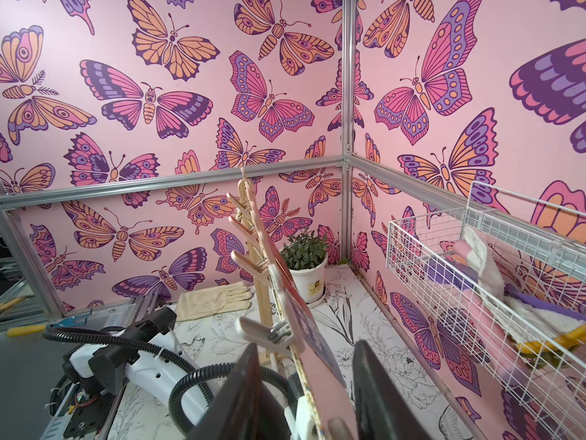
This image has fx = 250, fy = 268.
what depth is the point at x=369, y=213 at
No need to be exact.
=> 815 mm
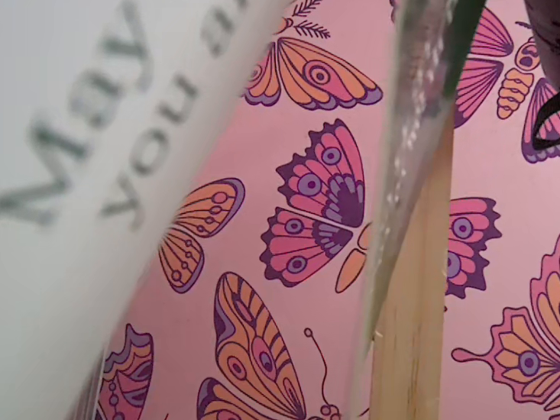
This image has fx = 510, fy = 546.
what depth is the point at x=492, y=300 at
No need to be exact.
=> 463 mm
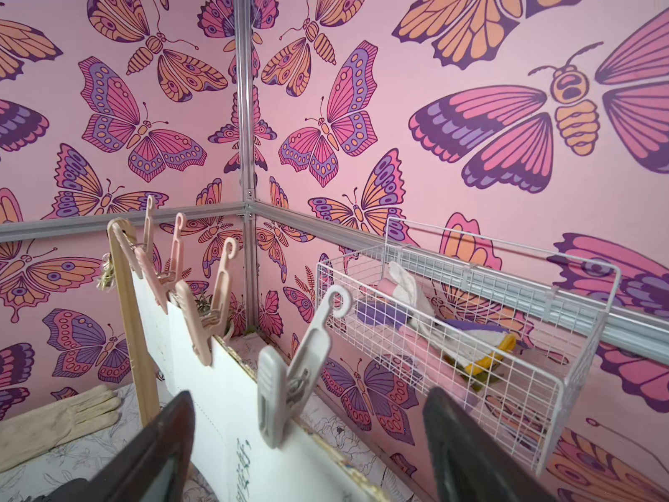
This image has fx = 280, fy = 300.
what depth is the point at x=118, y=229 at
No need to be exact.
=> 293 mm
